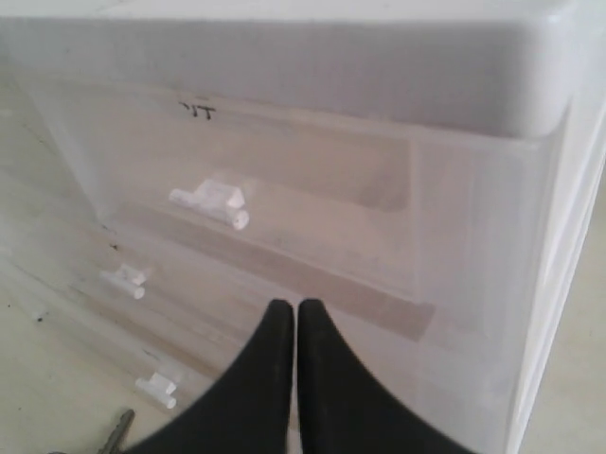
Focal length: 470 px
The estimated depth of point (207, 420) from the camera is 66 mm.
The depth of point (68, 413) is 300 mm.
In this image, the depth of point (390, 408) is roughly 71 mm.
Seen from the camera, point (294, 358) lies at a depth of 101 mm.
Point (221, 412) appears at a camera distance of 68 mm.
